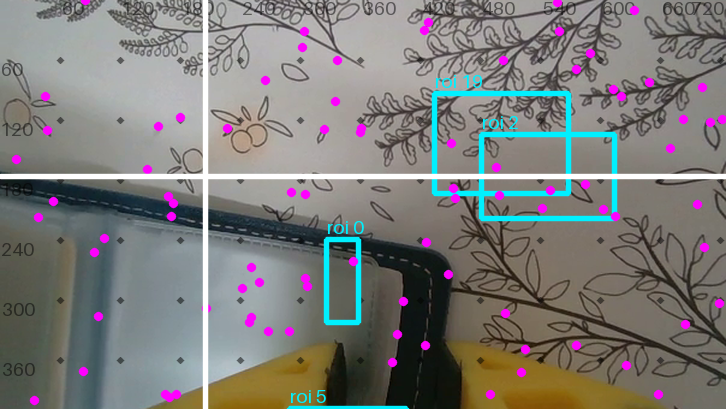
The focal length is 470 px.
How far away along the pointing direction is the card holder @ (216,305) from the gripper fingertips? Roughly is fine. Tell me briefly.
10 mm along the approach axis.
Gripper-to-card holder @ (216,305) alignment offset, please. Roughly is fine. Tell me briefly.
Adjust 37 mm left and 6 mm up.
